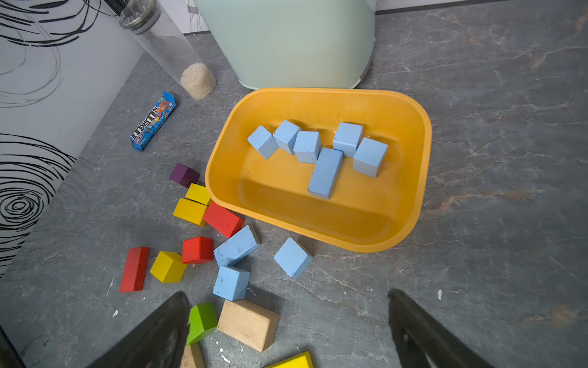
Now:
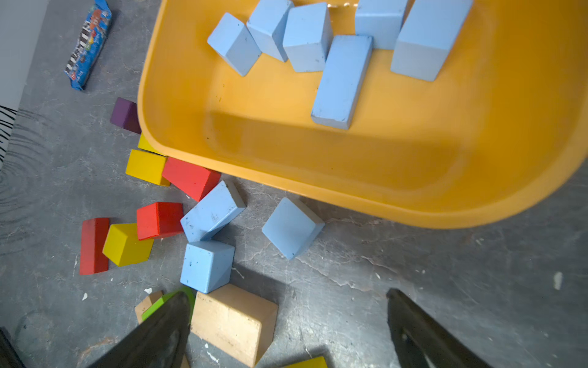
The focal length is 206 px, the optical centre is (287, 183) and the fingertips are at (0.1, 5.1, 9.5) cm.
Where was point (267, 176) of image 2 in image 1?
[279, 221]
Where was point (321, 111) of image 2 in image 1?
[313, 188]
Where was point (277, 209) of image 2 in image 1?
[283, 246]
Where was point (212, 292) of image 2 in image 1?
[235, 301]
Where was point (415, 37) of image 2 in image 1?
[361, 157]
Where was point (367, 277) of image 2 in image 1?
[338, 294]
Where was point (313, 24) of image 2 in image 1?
[310, 141]
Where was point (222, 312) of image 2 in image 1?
[243, 313]
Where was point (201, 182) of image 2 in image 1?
[232, 224]
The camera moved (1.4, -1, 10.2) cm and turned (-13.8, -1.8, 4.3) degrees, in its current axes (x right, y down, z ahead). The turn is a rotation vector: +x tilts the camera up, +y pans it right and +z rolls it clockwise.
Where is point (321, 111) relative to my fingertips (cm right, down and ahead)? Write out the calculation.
In image 1: (313, 188)
Lens distortion: small, but non-square pixels can throw off triangulation
Depth ≈ 15.2 cm
Right of the camera ≈ 2.5 cm
Down from the camera ≈ -4.9 cm
From the fingertips = (right, down, depth) - fingertips = (2.5, -4.9, 15.2) - (0.1, 5.1, 9.5) = (2.4, -10.0, 5.7) cm
Between the fingers? no
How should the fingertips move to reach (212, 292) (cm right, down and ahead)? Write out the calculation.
In image 1: (235, 301)
Lens distortion: small
Without the rotation = (235, 301) rotated by (13.8, 1.8, -4.3) degrees = (253, 244)
Disparity in y = 244 - 292 = -48 px
Pixels from centre = 244 - 183 = 61 px
Depth = (focal length · move down - pixels from centre · move ahead) / disparity = (206 · (-1) - 61 · 10.2) / (-48) = (-206 - 622.2) / (-48) = -828.2 / (-48) = 17.3 cm
Right of the camera ≈ -6.3 cm
Down from the camera ≈ 8.5 cm
From the fingertips = (right, down, depth) - fingertips = (-6.3, 8.5, 17.3) - (0.1, 5.1, 9.5) = (-6.4, 3.4, 7.8) cm
Between the fingers? no
